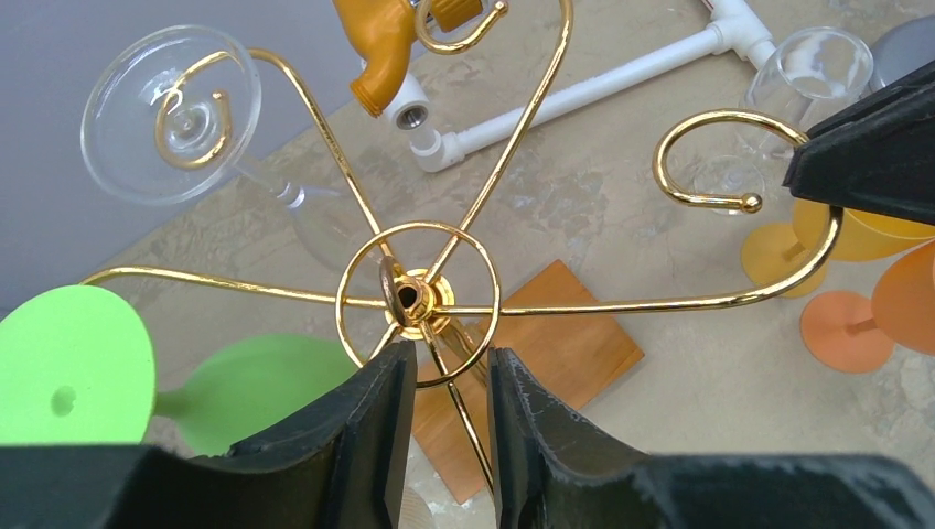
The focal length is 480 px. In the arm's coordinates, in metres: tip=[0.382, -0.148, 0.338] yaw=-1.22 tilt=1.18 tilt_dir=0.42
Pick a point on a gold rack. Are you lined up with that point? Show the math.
Gold rack: pixel (417, 305)
Spot straight below the gripper: (521, 402)
Gap right in the image ≈ -0.010 m
Gap up in the image ≈ 0.012 m
Image right, in the arm's axes = (cos(yaw), sin(yaw)) = (cos(-1.22), sin(-1.22)) = (0.344, -0.939)
Image up, in the arm's axes = (-sin(yaw), cos(yaw)) = (0.939, 0.344)
Move = gap right × image right + gap up × image up = -0.010 × (0.344, -0.939) + 0.012 × (0.939, 0.344) = (0.008, 0.014) m
Target = tip + move = (0.382, -0.148) + (0.008, 0.014) = (0.390, -0.134) m
Length of the move = √(0.008² + 0.014²) = 0.016 m
Lined up (within 0.02 m)? 0.016 < 0.02, so yes
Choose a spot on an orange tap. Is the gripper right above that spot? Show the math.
Orange tap: pixel (378, 22)
Spot straight below the gripper: (521, 402)
Gap right in the image ≈ -0.042 m
Gap up in the image ≈ 0.156 m
Image right, in the arm's axes = (cos(yaw), sin(yaw)) = (cos(-1.22), sin(-1.22)) = (0.344, -0.939)
Image up, in the arm's axes = (-sin(yaw), cos(yaw)) = (0.939, 0.344)
Move = gap right × image right + gap up × image up = -0.042 × (0.344, -0.939) + 0.156 × (0.939, 0.344) = (0.132, 0.093) m
Target = tip + move = (0.382, -0.148) + (0.132, 0.093) = (0.514, -0.055) m
Length of the move = √(0.132² + 0.093²) = 0.161 m
Lined up (within 0.02 m)? 0.161 ≥ 0.02, so no
